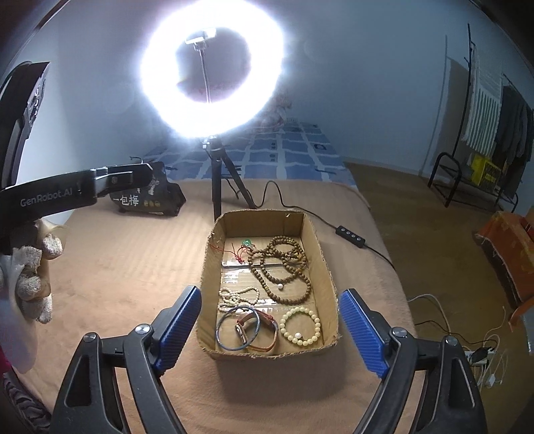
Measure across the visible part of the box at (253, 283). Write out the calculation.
Actual size ≈ 18.8 cm
Edge pixels: (200, 285), (333, 282)
Size in the image = √((333 - 200)² + (285 - 282)²) = 133 px
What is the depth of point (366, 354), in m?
0.075
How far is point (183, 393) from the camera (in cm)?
19.6
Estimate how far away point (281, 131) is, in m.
1.147
